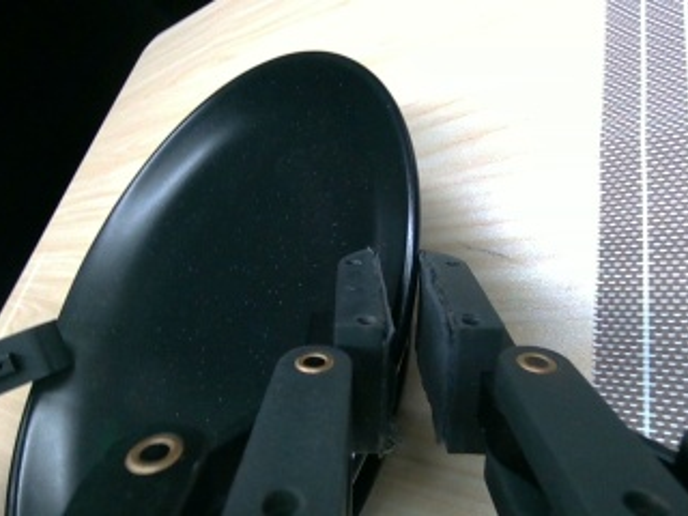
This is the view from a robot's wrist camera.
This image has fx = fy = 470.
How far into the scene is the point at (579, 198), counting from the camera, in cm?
about 15.0 cm
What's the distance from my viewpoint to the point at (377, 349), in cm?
about 7.6 cm
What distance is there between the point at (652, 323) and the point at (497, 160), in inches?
about 3.2 in
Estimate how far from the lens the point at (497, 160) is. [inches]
about 7.0 in
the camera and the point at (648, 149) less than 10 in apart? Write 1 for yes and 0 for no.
1
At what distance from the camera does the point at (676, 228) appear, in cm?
about 12.9 cm
